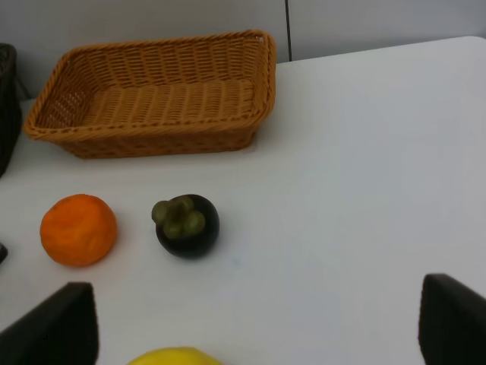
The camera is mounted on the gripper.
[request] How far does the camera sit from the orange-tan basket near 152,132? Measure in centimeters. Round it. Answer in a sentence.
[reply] The z-distance from the camera to the orange-tan basket near 152,132 is 50 centimeters.
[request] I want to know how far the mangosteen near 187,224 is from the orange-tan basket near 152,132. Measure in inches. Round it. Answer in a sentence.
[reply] In the real scene, the mangosteen near 187,224 and the orange-tan basket near 152,132 are separated by 5 inches, point to point.
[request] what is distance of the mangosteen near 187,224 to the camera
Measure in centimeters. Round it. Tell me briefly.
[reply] The mangosteen near 187,224 sits 42 centimeters from the camera.
